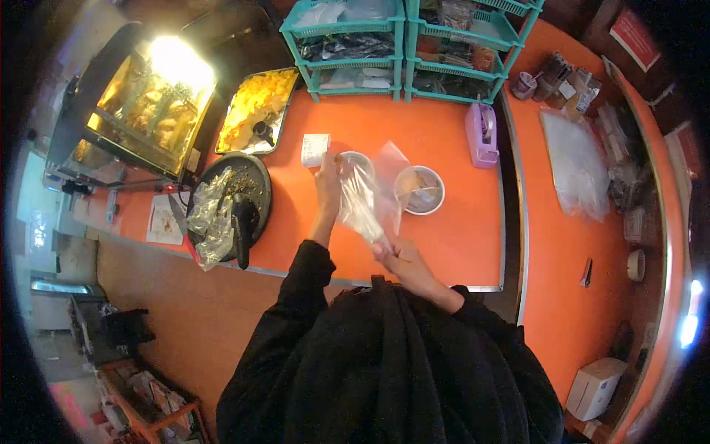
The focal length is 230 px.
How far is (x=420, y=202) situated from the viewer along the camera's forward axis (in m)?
0.546

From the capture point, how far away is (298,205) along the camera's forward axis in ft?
2.109

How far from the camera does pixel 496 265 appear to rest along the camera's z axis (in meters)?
0.551

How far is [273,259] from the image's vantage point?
0.619 meters

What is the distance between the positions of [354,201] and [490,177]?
0.471 meters

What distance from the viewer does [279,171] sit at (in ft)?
2.210

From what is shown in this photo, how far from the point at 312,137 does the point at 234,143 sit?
0.296 meters

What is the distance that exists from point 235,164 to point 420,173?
0.576 meters

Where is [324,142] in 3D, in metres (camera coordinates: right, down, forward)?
(-0.102, -0.252, 0.622)

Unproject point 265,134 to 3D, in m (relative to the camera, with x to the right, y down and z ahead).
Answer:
(-0.317, -0.322, 0.678)

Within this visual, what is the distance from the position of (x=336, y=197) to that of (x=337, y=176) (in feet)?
0.138

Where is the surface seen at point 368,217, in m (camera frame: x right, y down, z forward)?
(0.014, -0.018, 0.333)

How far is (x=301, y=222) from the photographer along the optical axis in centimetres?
63.5

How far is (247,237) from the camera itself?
1.822 ft

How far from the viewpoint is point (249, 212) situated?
57.7 cm

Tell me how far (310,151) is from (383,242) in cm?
42.6

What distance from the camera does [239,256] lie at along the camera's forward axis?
527mm
